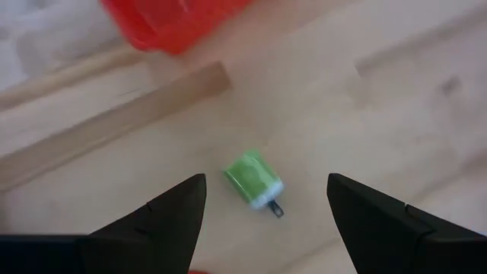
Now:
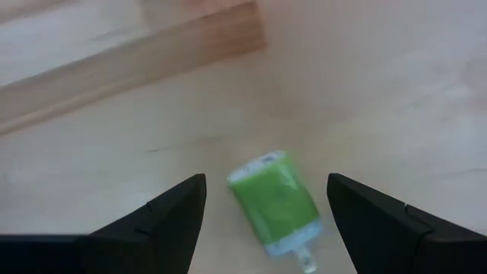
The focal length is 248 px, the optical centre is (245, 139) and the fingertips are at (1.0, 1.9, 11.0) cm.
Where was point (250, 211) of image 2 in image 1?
[237, 184]
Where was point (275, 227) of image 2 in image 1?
[254, 190]
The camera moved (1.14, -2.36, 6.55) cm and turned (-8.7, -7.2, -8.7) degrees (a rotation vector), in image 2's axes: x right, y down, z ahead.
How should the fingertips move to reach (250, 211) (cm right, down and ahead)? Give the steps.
Same point in image 1: (237, 184)
Lens distortion: small
With the camera's turn undone = (237, 184) rotated by (8.7, 7.2, 8.7) degrees = (264, 147)
Disparity in y = 147 − 211 = -64 px
Pixels from centre = 147 − 139 = 8 px
Depth = (focal length × move down − pixels from centre × move ahead) / disparity = (248 × (-2.36) − 8 × 6.55) / (-64) = (-585.28 − 52.4) / (-64) = -637.68 / (-64) = 10.0 cm
Right of the camera = (x − centre x) × depth / focal length = (250 − 245) × 10.0 / 248 = 0.2 cm
Down from the camera = (y − centre y) × depth / focal length = (211 − 139) × 10.0 / 248 = 2.9 cm
Offset = (right, down, depth) − fingertips = (0.2, 2.9, 10.0) − (1.0, 1.9, 11.0) = (-0.8, 1.0, -1.0) cm
Between the fingers? yes
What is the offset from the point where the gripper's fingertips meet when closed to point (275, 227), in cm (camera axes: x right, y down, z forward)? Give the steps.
Same point in image 1: (254, 190)
Lens distortion: small
With the camera's turn undone = (254, 190) rotated by (8.7, 7.2, 8.7) degrees = (280, 155)
Disparity in y = 155 − 227 = -72 px
Pixels from centre = 155 − 139 = 16 px
Depth = (focal length × move down − pixels from centre × move ahead) / disparity = (248 × (-2.36) − 16 × 6.55) / (-72) = (-585.28 − 104.8) / (-72) = -690.08 / (-72) = 9.6 cm
Right of the camera = (x − centre x) × depth / focal length = (275 − 245) × 9.6 / 248 = 1.2 cm
Down from the camera = (y − centre y) × depth / focal length = (227 − 139) × 9.6 / 248 = 3.4 cm
Offset = (right, down, depth) − fingertips = (1.2, 3.4, 9.6) − (1.0, 1.9, 11.0) = (0.2, 1.5, -1.4) cm
Between the fingers? yes
